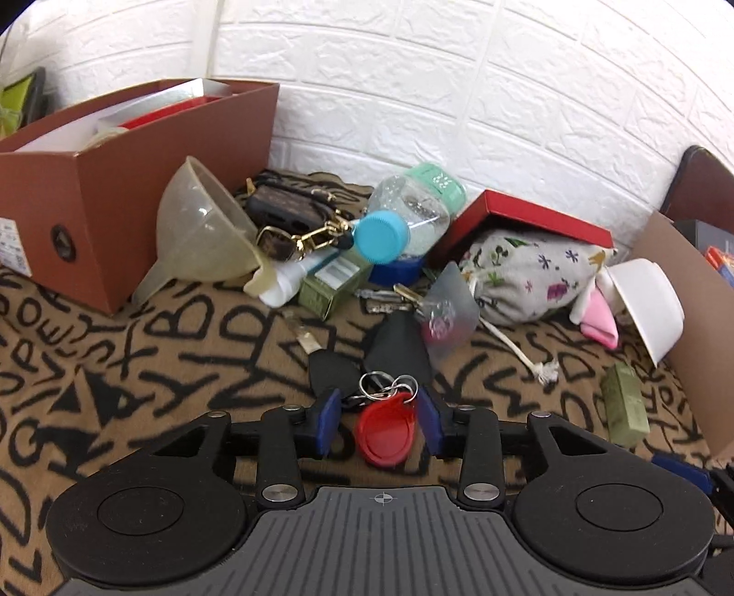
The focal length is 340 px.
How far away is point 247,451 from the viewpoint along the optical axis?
3.63 inches

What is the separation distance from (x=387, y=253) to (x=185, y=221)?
0.388ft

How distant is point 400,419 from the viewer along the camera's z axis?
152mm

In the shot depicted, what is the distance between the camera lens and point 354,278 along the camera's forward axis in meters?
0.219

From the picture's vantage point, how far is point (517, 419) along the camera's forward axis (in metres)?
0.184

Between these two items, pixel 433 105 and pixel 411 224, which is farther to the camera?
pixel 433 105

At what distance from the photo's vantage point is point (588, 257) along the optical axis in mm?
225

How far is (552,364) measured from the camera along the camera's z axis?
21.5 cm

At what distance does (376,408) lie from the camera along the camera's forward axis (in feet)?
0.489

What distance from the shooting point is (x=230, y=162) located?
26.9cm

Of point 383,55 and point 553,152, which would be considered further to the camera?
point 553,152

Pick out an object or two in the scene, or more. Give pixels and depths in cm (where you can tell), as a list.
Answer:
- red key tag (388, 429): 14.9 cm
- brown box (138, 192): 15.4 cm
- blue cap (381, 238): 19.5 cm
- black key fob (333, 372): 17.7 cm
- black leather pouch (402, 342): 18.7 cm
- key rings (388, 385)

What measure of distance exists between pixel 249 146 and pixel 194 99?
81mm

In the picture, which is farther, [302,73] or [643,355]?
[302,73]

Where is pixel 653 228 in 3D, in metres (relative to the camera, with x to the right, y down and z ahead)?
(0.353, -0.106, 0.330)

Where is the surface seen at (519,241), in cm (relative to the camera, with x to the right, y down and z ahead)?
(9.6, -4.8, 22.0)

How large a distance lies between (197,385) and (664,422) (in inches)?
13.37

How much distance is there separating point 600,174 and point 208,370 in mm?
468
